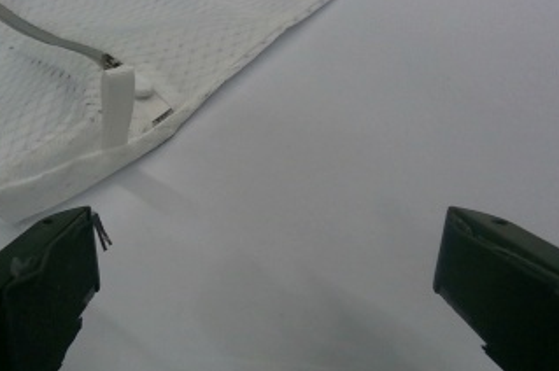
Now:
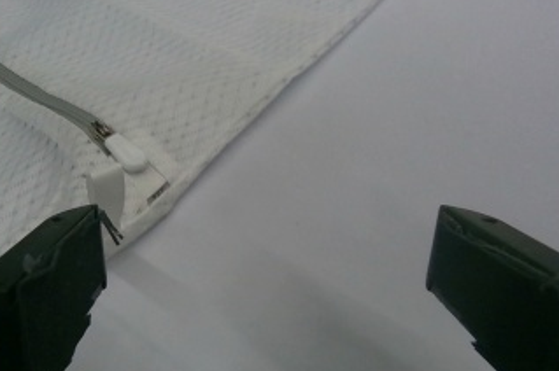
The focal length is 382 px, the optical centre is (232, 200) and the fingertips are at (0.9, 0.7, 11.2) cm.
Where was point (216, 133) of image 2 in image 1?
[216, 70]
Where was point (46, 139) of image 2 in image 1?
[59, 72]
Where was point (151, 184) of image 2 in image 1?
[156, 109]
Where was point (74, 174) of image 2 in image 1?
[86, 94]
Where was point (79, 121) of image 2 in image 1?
[90, 55]
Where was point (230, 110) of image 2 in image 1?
[230, 51]
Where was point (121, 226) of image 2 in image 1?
[128, 142]
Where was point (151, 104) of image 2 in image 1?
[157, 44]
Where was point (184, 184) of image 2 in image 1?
[187, 112]
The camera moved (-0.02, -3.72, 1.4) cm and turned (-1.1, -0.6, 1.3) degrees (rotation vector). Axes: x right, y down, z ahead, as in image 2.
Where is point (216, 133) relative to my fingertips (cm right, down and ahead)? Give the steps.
Same point in image 1: (216, 70)
Lens distortion: small
With the camera's turn undone = (216, 70) rotated by (1.1, 0.6, -1.3) degrees = (217, 62)
Shift in y = 62 - 133 = -71 px
Pixels from centre = 62 - 200 = -138 px
Depth = (focal length · move down - pixels from centre · move ahead) / shift = (382 · (-3.72) - (-138) · 1.4) / (-71) = (-1421.04 - (-193.2)) / (-71) = -1227.84 / (-71) = 17.3 cm
Right of the camera = (x - centre x) · depth / focal length = (216 - 232) · 17.3 / 382 = -0.7 cm
Down from the camera = (y - centre y) · depth / focal length = (133 - 200) · 17.3 / 382 = -3.0 cm
Offset = (right, down, depth) - fingertips = (-0.7, -3.0, 17.3) - (0.9, 0.7, 11.2) = (-1.6, -3.7, 6.1) cm
Between the fingers? no
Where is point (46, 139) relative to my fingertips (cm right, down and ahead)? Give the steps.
Same point in image 1: (59, 72)
Lens distortion: small
With the camera's turn undone = (59, 72) rotated by (1.1, 0.6, -1.3) degrees = (60, 68)
Shift in y = 68 - 139 = -71 px
Pixels from centre = 68 - 200 = -132 px
Depth = (focal length · move down - pixels from centre · move ahead) / shift = (382 · (-3.72) - (-132) · 1.4) / (-71) = (-1421.04 - (-184.8)) / (-71) = -1236.24 / (-71) = 17.4 cm
Right of the camera = (x - centre x) · depth / focal length = (46 - 232) · 17.4 / 382 = -8.5 cm
Down from the camera = (y - centre y) · depth / focal length = (139 - 200) · 17.4 / 382 = -2.8 cm
Offset = (right, down, depth) - fingertips = (-8.5, -2.8, 17.4) - (0.9, 0.7, 11.2) = (-9.4, -3.5, 6.2) cm
Between the fingers? no
